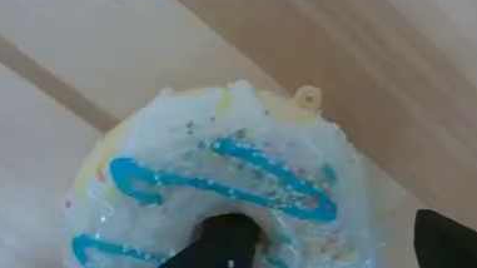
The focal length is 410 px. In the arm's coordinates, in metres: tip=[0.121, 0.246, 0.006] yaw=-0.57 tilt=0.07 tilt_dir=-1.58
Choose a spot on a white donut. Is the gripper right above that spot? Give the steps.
White donut: pixel (229, 152)
Where the gripper would land: (338, 228)
Offset right in the image ≈ -0.026 m
Offset up in the image ≈ 0.029 m
Image right, in the arm's axes = (cos(yaw), sin(yaw)) = (cos(-0.57), sin(-0.57)) = (0.842, -0.540)
Image up, in the arm's axes = (-sin(yaw), cos(yaw)) = (0.540, 0.842)
Move = offset right × image right + offset up × image up = -0.026 × (0.842, -0.540) + 0.029 × (0.540, 0.842) = (-0.006, 0.038) m
Target = tip + move = (0.121, 0.246) + (-0.006, 0.038) = (0.115, 0.284) m
Distance to move = √((-0.006)² + 0.038²) = 0.038 m
Lined up (within 0.02 m)? 0.038 ≥ 0.02, so no
